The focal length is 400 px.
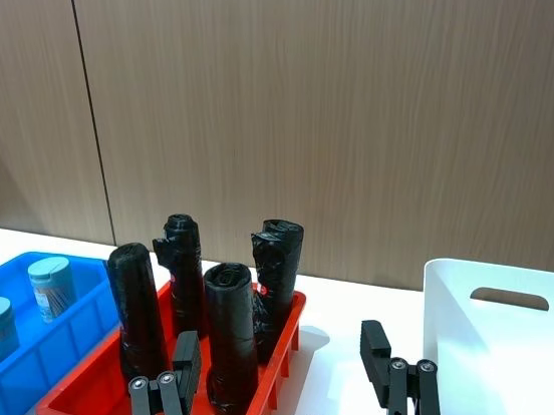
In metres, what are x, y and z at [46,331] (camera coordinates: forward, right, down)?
(0.409, -0.243, 0.131)

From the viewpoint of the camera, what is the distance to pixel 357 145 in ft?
1.83

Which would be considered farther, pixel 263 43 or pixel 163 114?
pixel 163 114

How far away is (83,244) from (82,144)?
0.20 m

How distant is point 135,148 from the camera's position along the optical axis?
2.197 ft

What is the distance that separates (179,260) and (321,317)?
0.727 feet

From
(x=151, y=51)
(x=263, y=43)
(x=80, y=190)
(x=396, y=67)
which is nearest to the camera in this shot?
(x=396, y=67)

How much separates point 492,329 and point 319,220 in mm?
271

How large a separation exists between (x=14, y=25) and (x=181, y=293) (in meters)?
0.55

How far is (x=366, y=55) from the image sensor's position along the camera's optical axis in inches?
20.21

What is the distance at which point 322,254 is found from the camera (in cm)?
63.4

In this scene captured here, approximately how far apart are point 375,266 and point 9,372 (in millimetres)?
481

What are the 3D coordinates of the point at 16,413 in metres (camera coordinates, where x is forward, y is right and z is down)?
(0.378, -0.256, 0.203)

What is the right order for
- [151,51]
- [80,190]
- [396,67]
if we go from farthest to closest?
[80,190], [151,51], [396,67]

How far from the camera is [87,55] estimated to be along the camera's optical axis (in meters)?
0.63

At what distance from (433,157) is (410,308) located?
21.5 cm

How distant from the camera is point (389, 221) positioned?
0.58 meters

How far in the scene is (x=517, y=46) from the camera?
0.46m

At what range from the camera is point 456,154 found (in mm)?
522

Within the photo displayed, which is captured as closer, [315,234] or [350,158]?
[350,158]

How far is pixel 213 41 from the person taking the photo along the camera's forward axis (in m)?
0.57

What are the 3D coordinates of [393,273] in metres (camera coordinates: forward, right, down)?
(0.609, 0.180, 0.101)

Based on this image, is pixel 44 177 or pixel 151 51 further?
pixel 44 177
